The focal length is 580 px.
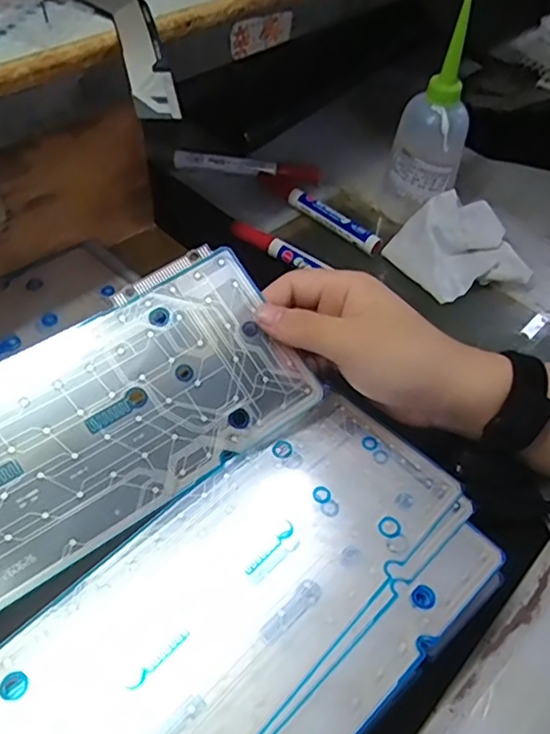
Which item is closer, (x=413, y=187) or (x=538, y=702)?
(x=538, y=702)

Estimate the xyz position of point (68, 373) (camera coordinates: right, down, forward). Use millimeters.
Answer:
(-113, 4, 320)

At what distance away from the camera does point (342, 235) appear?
0.53m

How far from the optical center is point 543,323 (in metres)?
0.49

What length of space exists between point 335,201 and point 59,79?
0.34 metres

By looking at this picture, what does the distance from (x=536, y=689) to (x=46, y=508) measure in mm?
275

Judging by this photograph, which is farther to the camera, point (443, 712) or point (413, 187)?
point (413, 187)

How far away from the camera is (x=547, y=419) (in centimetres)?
32.0

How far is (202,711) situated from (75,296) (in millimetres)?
292

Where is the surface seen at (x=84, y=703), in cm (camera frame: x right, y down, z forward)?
(-8.3, 14.6, 24.7)

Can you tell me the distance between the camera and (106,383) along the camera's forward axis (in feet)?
1.06

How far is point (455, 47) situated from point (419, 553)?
38.0 cm

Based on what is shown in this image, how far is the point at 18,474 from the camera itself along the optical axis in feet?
0.97

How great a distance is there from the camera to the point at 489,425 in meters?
0.33

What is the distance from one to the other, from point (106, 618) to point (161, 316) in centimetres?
16.3

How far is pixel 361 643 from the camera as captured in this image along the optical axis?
0.27 metres

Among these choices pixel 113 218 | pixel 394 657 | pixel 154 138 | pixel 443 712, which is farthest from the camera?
pixel 154 138

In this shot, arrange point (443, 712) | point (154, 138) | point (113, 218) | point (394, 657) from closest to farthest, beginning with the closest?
point (394, 657) → point (443, 712) → point (113, 218) → point (154, 138)

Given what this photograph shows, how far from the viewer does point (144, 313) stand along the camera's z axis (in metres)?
0.34

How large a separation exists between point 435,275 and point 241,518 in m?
0.29

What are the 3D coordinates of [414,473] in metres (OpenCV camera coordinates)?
(0.081, 0.062, 0.331)

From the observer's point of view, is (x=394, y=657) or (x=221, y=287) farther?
(x=221, y=287)

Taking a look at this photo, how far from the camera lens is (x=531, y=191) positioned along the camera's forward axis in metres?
0.66
